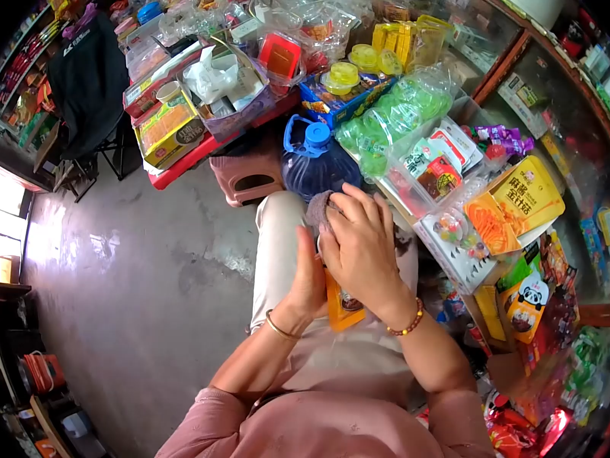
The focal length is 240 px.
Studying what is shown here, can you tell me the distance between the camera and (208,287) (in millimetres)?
929

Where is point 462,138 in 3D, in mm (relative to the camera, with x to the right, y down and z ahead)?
(340, -203, 401)

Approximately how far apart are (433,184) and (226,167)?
0.641 meters

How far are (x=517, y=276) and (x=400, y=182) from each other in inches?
14.69

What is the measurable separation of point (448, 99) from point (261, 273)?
570mm

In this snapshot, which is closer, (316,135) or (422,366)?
(422,366)

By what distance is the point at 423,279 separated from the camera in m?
0.745

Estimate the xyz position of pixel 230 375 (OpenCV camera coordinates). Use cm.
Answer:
(-10.5, 20.0, 26.7)

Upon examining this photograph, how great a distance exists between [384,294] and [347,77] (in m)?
0.442

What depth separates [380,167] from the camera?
503 millimetres

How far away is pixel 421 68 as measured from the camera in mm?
434

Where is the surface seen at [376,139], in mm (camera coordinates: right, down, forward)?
(156, -198, 475)

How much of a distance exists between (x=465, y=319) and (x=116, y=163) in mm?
2062

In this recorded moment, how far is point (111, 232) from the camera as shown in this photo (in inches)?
41.17

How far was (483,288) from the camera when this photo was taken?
396mm

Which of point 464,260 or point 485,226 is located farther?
point 464,260

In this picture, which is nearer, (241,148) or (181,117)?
(181,117)

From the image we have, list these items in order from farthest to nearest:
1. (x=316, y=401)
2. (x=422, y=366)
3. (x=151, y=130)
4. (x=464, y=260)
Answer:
(x=151, y=130), (x=464, y=260), (x=422, y=366), (x=316, y=401)

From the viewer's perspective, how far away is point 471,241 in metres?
0.370

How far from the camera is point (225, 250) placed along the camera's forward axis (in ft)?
3.249

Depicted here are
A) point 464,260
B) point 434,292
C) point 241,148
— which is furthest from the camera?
point 434,292

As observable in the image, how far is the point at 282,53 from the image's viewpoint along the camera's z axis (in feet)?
1.546

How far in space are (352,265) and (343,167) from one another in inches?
16.24
